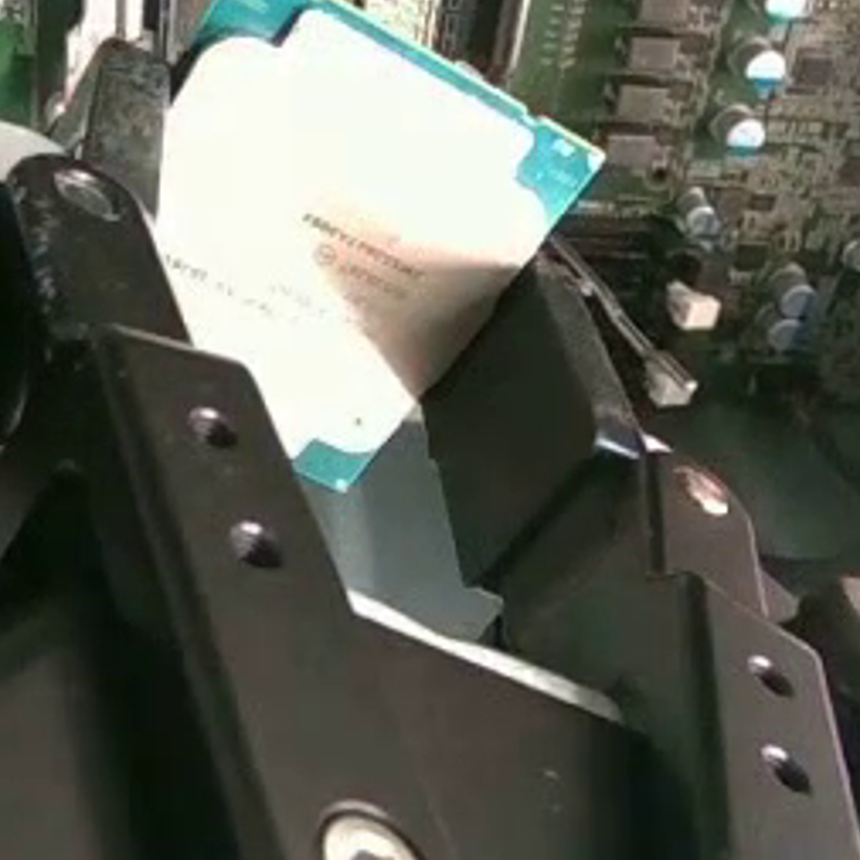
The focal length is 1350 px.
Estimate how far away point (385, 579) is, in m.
0.264
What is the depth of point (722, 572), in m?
0.107
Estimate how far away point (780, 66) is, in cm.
27.0
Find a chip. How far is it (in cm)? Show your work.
Pixel: (345, 215)
Endpoints: (170, 101), (475, 330)
Span in pixels = sqrt((475 - 170)**2 + (330 - 101)**2) = 381 px
Real span ~ 4.1 cm
Distance = focal length * real span / span in pixels = 1350 * 4.1 / 381 = 14.5 cm
